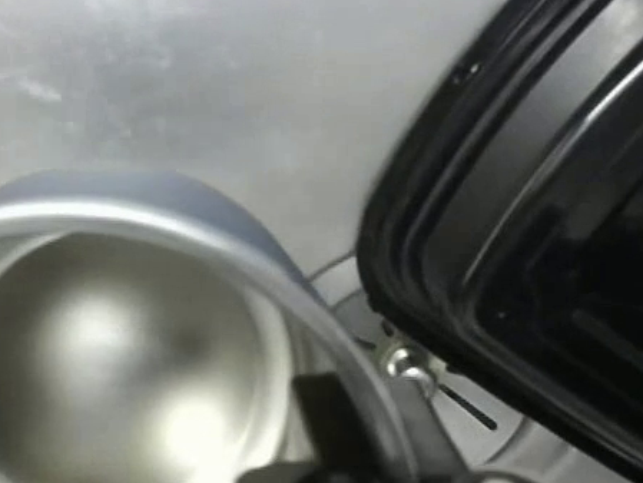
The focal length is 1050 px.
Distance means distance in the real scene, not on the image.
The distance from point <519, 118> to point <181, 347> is 128 millimetres.
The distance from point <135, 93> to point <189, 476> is 139 millimetres.
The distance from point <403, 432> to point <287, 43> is 188 millimetres.
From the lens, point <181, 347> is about 215 millimetres away.
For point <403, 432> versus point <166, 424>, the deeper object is point <166, 424>.
